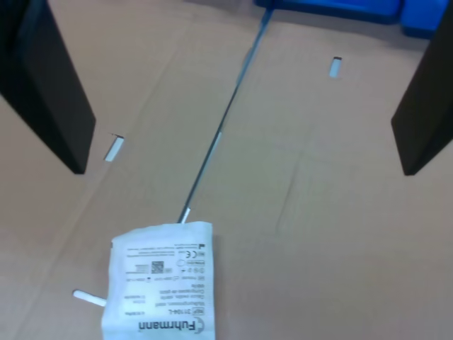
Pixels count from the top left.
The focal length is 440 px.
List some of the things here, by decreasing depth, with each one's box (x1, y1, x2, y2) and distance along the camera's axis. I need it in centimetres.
- blue plastic bin: [401, 0, 449, 38]; 41.3 cm
- white gauze packet: [102, 222, 215, 340]; 29.0 cm

